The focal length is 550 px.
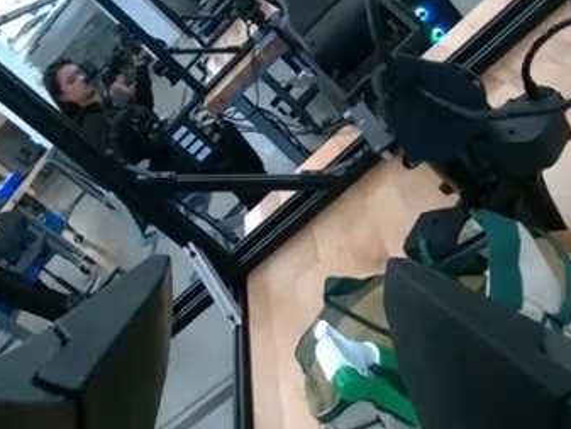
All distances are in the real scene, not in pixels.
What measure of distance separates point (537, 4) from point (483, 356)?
795mm

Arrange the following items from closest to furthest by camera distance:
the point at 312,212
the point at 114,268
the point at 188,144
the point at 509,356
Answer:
the point at 509,356, the point at 312,212, the point at 188,144, the point at 114,268

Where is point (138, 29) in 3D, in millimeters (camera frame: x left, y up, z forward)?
(602, 753, 2154)

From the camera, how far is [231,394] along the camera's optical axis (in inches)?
27.98

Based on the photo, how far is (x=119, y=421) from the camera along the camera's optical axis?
72 mm

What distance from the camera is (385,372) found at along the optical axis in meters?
0.33

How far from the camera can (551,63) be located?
0.67 meters

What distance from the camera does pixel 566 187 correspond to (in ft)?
1.76

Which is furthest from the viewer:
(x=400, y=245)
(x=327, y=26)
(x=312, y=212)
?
(x=312, y=212)

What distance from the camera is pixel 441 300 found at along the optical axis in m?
0.09

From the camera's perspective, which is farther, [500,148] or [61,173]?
[61,173]

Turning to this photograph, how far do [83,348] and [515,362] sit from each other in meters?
0.05

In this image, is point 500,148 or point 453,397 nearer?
point 453,397

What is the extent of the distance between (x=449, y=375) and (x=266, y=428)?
0.58m

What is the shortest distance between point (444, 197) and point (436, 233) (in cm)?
24.4

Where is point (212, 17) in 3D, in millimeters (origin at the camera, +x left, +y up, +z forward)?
(412, 1104, 3002)

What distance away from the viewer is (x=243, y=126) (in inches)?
89.65

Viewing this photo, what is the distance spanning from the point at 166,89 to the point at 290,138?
2.039 feet

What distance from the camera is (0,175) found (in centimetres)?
508.1

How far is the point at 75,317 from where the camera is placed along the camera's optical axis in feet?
0.24

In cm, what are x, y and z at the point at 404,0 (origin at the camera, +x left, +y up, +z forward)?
(-49.8, 90.8, 234.0)

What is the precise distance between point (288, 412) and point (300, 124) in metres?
2.82

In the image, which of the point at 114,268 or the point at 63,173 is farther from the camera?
the point at 63,173
